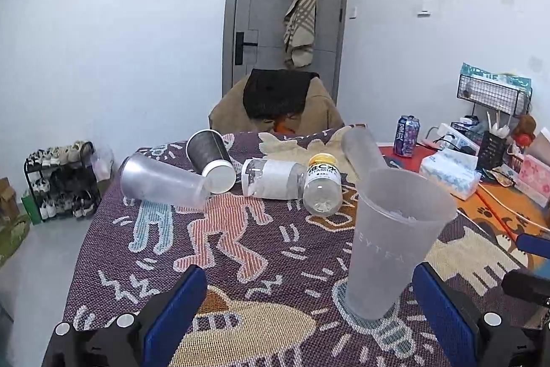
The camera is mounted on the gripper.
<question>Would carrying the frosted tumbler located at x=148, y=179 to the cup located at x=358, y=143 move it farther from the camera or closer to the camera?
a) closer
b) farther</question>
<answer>b)</answer>
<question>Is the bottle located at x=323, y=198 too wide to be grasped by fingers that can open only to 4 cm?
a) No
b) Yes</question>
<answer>b)</answer>
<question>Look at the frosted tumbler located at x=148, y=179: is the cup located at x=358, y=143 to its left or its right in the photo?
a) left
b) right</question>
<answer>b)</answer>
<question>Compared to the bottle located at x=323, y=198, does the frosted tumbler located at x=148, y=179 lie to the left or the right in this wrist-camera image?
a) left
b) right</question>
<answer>a)</answer>
